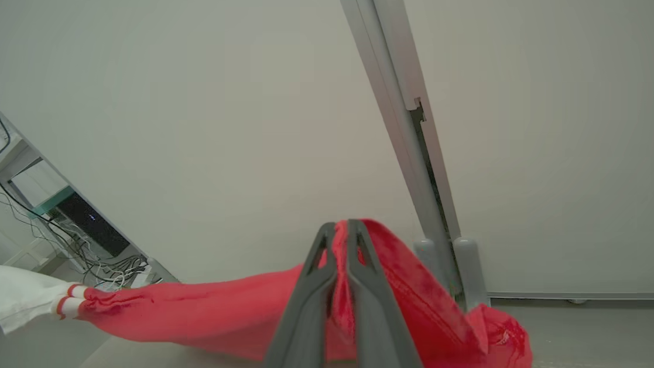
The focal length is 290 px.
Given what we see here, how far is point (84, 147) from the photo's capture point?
2.425 ft

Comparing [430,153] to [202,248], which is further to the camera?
[202,248]

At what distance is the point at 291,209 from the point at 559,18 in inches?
18.51

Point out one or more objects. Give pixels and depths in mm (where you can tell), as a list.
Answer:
- dark box [88, 224]: 1775 mm
- pale wall [196, 87]: 491 mm
- striped cuff [67, 303]
- gray upright post [399, 122]: 392 mm

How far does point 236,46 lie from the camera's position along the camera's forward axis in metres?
0.421

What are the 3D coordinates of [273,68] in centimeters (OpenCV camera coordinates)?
(-7.5, -16.1, 41.9)

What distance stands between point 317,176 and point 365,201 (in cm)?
9.2

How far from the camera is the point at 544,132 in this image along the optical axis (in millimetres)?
322

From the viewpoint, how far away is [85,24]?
0.505m

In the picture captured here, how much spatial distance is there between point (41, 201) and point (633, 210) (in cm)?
233.6

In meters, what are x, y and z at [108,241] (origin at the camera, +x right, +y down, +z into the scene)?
(-1.413, 0.374, 1.866)

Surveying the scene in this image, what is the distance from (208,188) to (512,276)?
612 mm

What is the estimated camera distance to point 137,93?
55.3 centimetres

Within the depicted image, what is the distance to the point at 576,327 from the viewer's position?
0.433 m

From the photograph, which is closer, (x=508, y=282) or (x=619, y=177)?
(x=619, y=177)

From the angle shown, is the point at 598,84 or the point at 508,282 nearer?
the point at 598,84

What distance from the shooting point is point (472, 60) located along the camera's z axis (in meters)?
0.314

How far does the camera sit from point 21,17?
1.816ft
